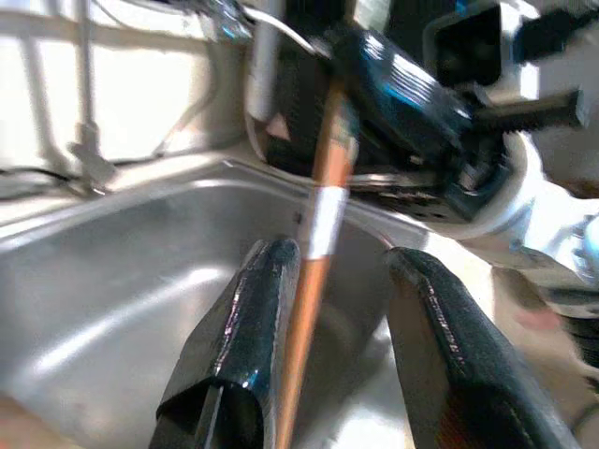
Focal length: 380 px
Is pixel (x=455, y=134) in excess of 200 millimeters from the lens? No
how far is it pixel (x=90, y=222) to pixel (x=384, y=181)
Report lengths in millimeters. 410 millimeters
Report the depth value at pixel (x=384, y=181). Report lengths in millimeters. 165 millimeters
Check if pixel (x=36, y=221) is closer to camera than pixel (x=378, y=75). No
